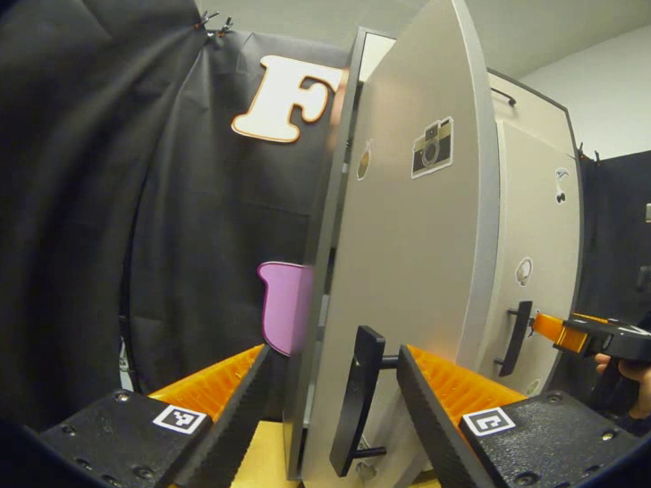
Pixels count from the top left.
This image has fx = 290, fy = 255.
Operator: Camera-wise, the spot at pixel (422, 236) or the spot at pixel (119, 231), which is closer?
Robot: the spot at pixel (422, 236)
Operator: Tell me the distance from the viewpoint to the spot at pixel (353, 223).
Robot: 0.290 m
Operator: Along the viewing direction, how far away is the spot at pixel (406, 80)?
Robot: 0.209 m
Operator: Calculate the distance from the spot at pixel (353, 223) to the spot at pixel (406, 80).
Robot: 0.168 m
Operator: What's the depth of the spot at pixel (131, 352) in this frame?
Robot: 0.503 m
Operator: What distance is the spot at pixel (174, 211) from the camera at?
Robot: 0.560 m
